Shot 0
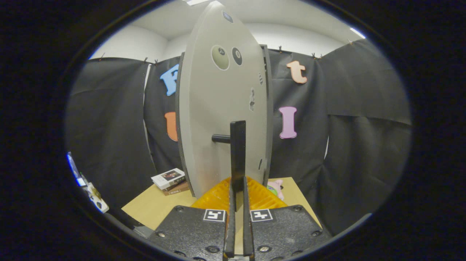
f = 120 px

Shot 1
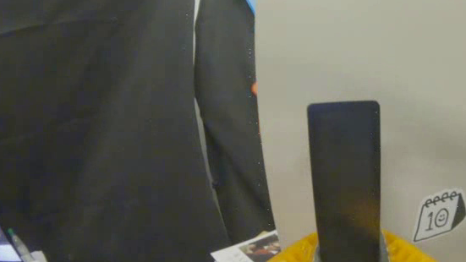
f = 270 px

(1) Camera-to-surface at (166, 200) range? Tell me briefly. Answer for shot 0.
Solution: It's 0.537 m away.
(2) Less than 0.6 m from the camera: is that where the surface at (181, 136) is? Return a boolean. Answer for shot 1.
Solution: False
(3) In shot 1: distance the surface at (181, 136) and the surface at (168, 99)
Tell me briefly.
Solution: Approximately 0.181 m.
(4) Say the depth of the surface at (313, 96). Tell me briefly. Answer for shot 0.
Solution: Maybe 0.831 m.
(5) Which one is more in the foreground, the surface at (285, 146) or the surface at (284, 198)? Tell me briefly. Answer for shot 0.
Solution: I'd say the surface at (284, 198).
